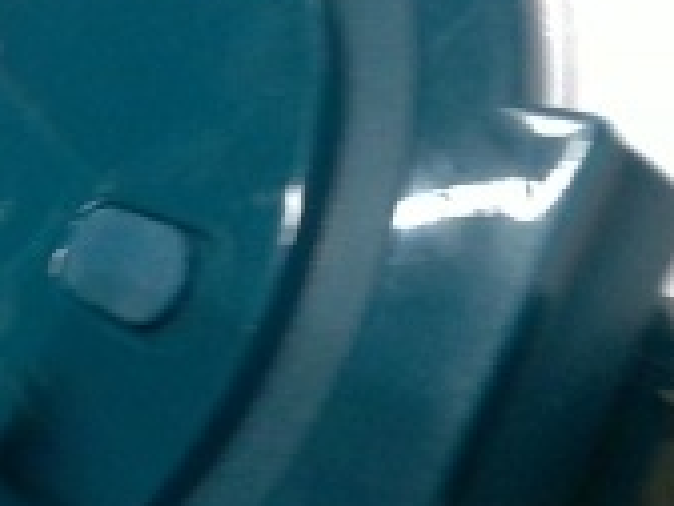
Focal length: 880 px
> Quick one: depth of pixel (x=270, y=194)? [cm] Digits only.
8
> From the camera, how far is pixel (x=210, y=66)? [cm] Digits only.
10
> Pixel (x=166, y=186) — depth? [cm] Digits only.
9
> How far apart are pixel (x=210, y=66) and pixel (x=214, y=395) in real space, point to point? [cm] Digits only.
4
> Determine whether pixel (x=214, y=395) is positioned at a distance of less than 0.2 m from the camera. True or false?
true
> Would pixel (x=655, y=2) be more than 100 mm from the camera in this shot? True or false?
true
